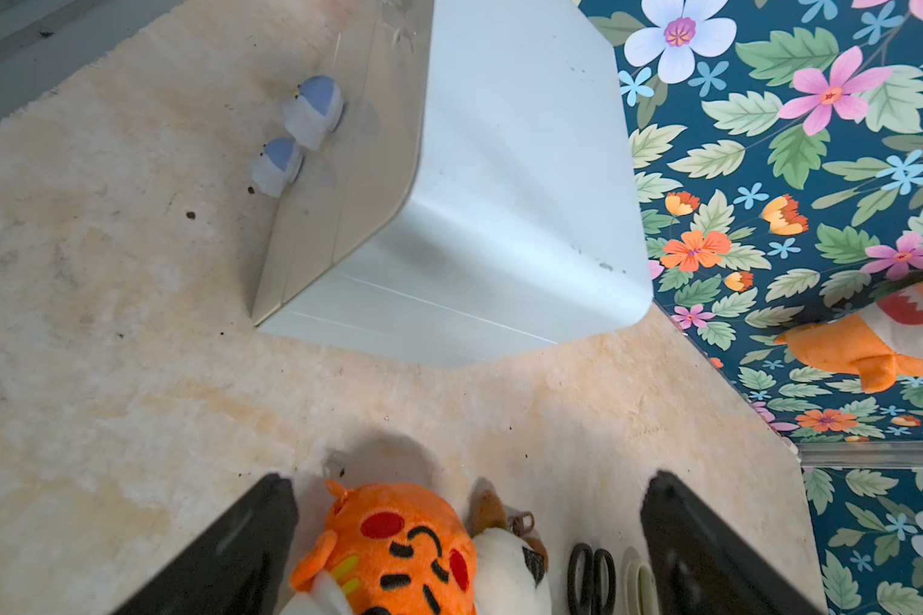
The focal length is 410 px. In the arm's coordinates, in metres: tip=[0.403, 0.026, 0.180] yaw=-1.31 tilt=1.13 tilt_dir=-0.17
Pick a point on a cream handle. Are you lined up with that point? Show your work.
Cream handle: pixel (638, 586)
Spot straight below the gripper: (259, 495)
Gap right in the picture ≈ 0.338 m
Gap up in the picture ≈ -0.071 m
Picture right, in the arm's axes = (cos(yaw), sin(yaw)) = (cos(-1.31), sin(-1.31)) = (0.258, -0.966)
Picture up, in the arm's axes = (-sin(yaw), cos(yaw)) = (0.966, 0.258)
Move = gap right × picture right + gap up × picture up = 0.338 × (0.258, -0.966) + (-0.071) × (0.966, 0.258) = (0.019, -0.345) m
Goal = tip + move = (0.403, 0.026) + (0.019, -0.345) = (0.422, -0.319) m
Distance to move = √(0.019² + (-0.345)²) = 0.346 m
Lined up (within 0.02 m)? 0.346 ≥ 0.02, so no
